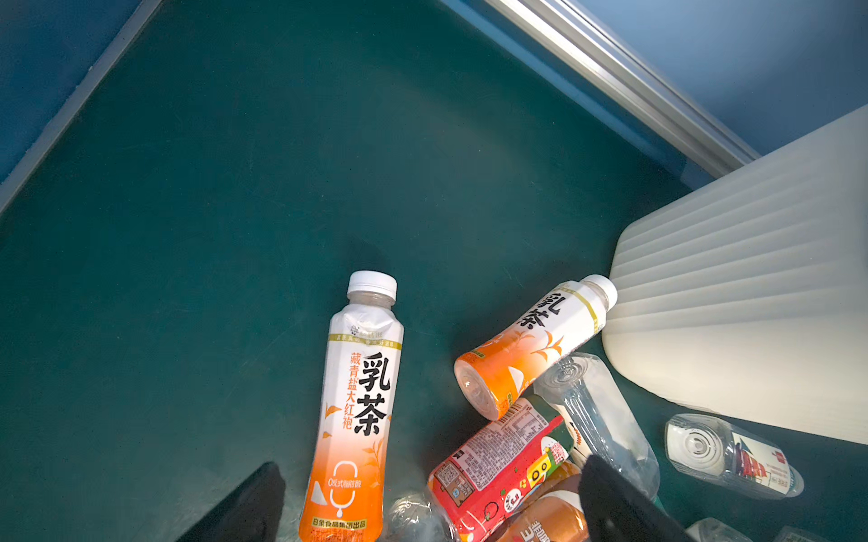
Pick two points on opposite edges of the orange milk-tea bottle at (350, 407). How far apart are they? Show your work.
Physical span ≈ 5.2 cm
Edge pixels: (321, 404), (391, 412)
Apparent span = sqrt((391 - 321)^2 + (412 - 404)^2) = 70 px
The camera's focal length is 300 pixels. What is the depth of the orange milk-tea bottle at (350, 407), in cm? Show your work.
Distance from the camera = focal length * physical span / apparent span = 300 * 5.2 / 70 = 22.3 cm
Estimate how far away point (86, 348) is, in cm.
21.3
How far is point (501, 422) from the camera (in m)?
0.269
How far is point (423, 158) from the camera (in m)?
0.320
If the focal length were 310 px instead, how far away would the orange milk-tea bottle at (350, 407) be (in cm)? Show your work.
Distance from the camera = focal length * physical span / apparent span = 310 * 5.2 / 70 = 23.0 cm
